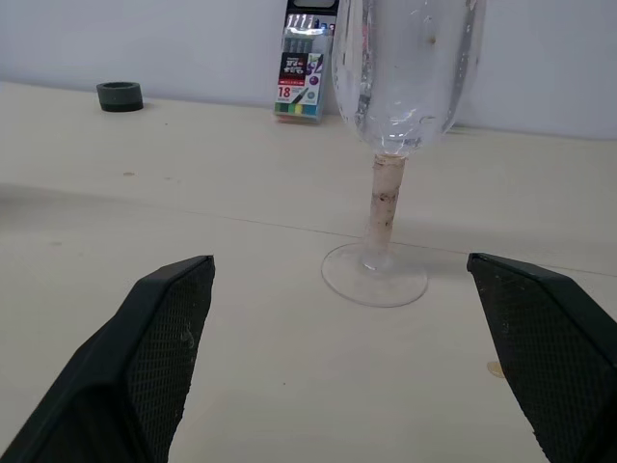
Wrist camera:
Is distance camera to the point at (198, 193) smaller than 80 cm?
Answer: yes
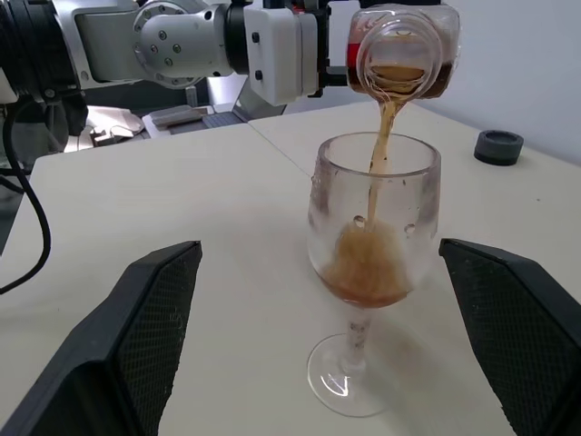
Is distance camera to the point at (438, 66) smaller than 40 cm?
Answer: yes
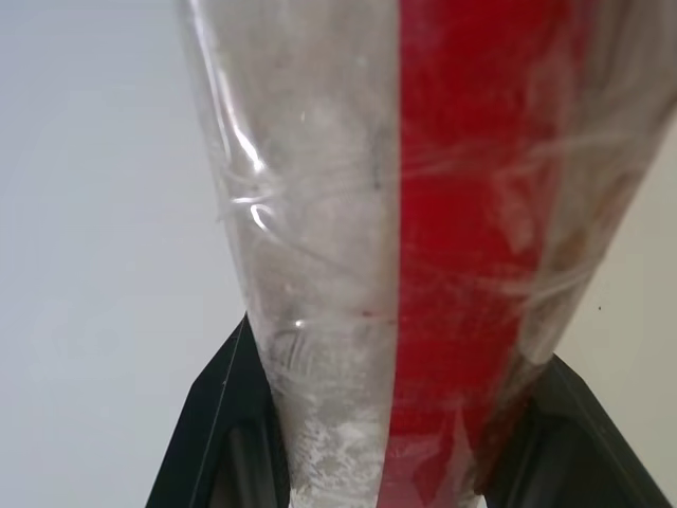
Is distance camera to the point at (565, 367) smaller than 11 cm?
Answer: yes
